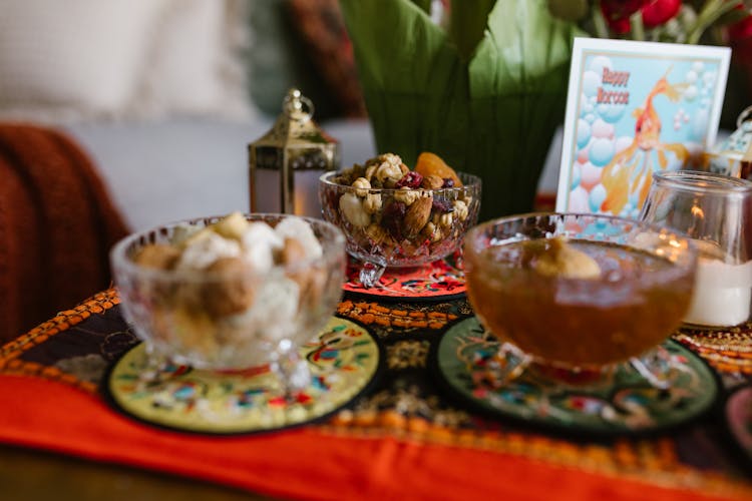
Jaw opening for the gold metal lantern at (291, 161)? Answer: That'd be about 8.9 cm.
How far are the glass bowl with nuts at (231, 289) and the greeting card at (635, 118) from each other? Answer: About 37.4 cm apart.
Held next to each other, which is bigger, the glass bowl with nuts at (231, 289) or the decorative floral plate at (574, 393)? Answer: The decorative floral plate is bigger.
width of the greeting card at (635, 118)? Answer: Probably around 11.6 cm.
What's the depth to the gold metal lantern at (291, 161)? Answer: 69.1 cm or so.
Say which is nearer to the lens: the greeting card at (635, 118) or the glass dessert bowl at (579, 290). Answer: The glass dessert bowl is closer.
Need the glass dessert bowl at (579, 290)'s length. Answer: It's about 11.3 cm long.
